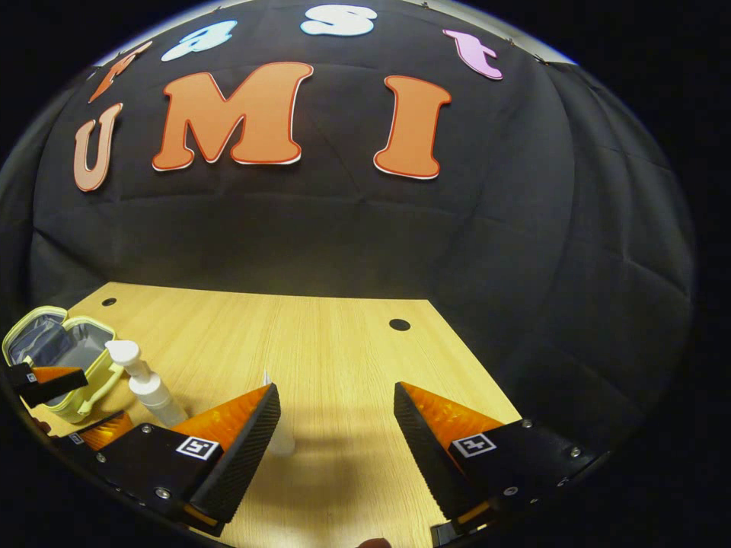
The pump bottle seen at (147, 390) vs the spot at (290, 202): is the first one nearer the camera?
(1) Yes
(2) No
(1)
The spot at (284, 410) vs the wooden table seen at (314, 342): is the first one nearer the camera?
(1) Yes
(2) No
(1)
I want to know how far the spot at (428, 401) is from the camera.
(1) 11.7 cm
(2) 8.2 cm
(1)
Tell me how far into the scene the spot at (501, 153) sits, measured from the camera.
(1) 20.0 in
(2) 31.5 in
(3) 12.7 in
(1)
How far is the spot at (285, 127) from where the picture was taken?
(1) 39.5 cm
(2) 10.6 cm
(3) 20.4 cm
(1)
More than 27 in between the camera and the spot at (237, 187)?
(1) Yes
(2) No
(2)
